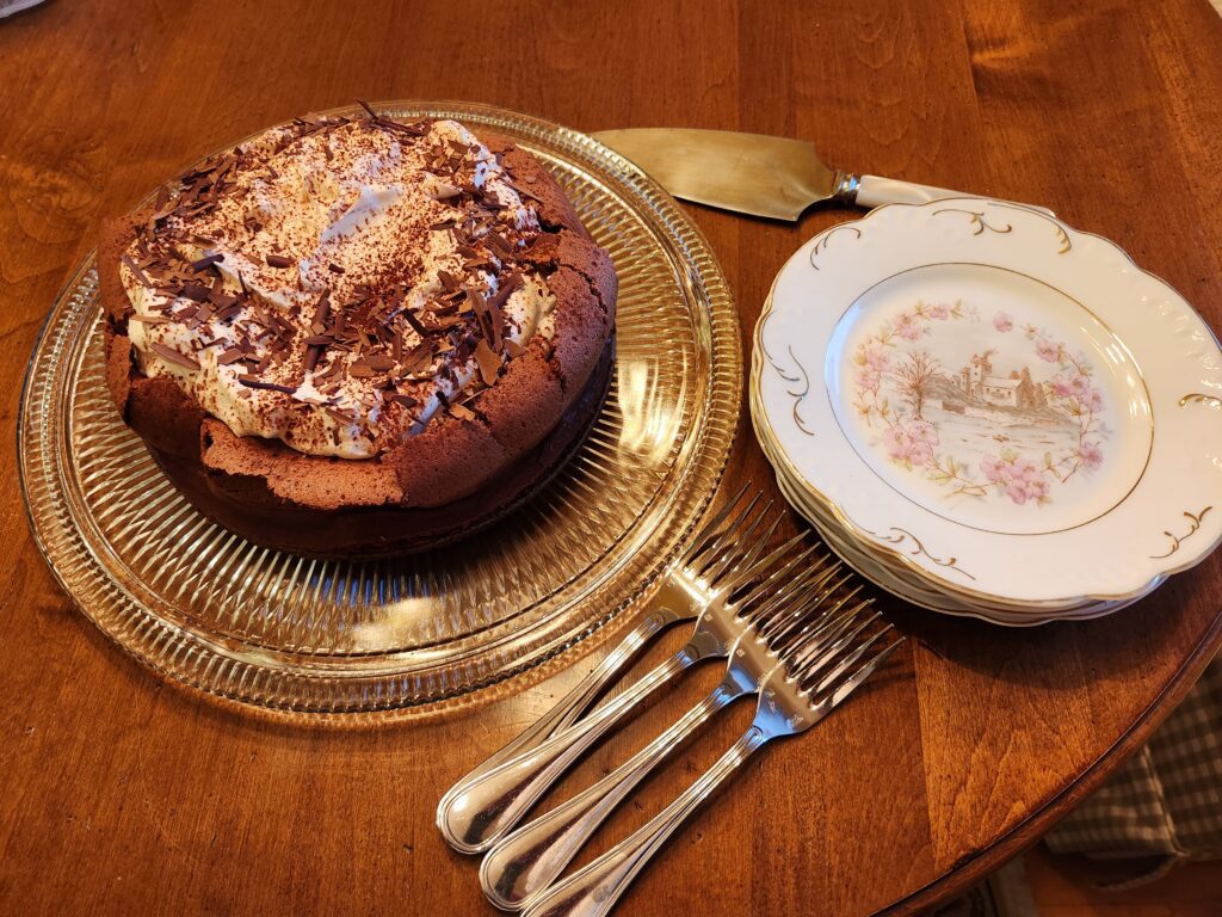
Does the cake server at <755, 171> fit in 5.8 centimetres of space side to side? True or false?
True
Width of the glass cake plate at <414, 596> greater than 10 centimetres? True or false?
True
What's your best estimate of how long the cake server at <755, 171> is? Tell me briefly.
Approximately 24.6 centimetres.
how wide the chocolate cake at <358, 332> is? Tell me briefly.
Close to 21.3 centimetres.
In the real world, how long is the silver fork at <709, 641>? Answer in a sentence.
It's about 18.3 centimetres long.
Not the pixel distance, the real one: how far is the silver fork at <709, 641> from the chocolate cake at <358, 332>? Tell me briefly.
Estimated: 19.3 centimetres.
